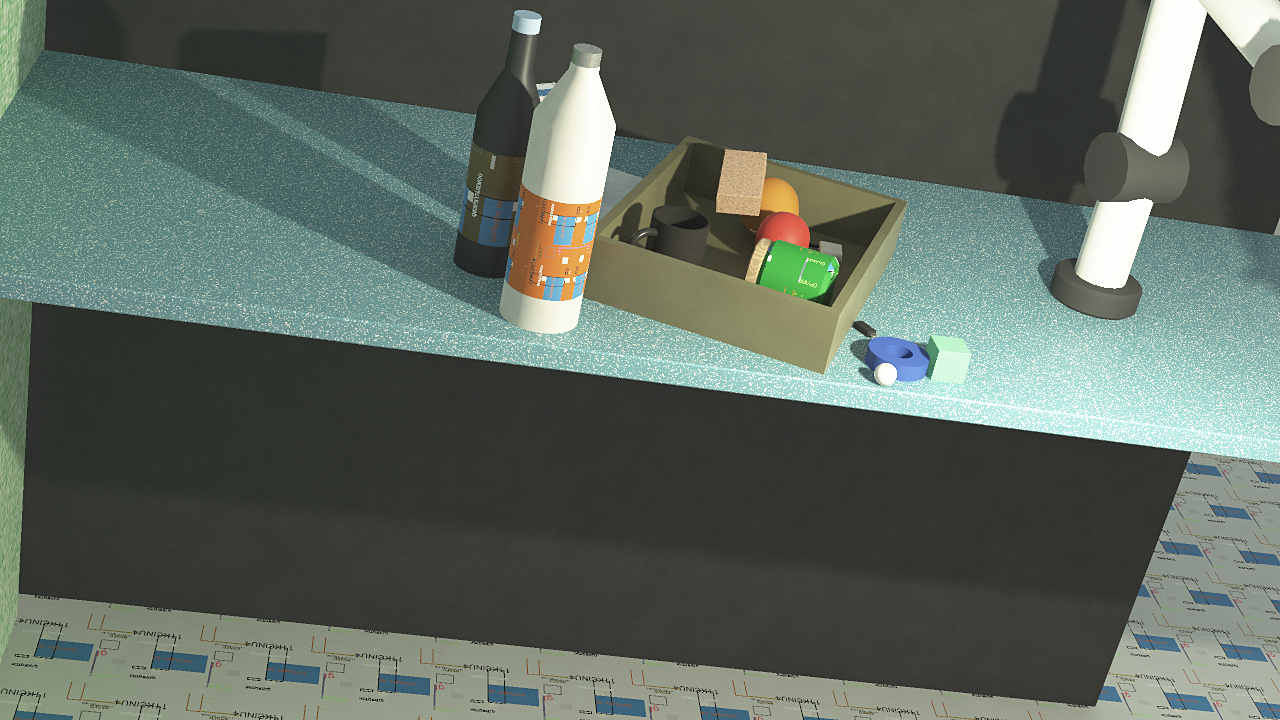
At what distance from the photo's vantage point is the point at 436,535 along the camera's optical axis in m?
2.992

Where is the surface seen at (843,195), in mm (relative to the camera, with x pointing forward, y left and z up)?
(2407, -261, 211)

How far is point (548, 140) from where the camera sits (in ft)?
6.386

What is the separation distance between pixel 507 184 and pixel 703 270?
238 millimetres

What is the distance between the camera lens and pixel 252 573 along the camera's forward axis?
2997 millimetres

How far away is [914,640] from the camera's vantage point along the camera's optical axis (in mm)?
3170

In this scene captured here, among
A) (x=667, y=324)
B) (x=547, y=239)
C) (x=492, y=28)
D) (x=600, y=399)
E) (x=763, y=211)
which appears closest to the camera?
(x=547, y=239)

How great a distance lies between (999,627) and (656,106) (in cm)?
111.5

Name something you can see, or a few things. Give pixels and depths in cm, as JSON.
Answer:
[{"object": "plug", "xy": [865, 329], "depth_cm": 219.1}, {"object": "jar", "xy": [793, 270], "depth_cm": 213.2}]

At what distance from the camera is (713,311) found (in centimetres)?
209.5

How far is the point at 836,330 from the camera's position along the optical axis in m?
2.069

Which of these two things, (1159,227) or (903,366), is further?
(1159,227)

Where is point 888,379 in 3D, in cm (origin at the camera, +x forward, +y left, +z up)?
(207.3, -27.4, -2.2)

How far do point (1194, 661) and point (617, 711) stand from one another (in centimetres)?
115.1

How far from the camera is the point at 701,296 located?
2.093 metres

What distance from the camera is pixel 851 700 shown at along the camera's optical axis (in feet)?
10.337

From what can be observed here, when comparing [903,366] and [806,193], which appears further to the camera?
[806,193]

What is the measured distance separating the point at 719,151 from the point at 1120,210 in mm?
512
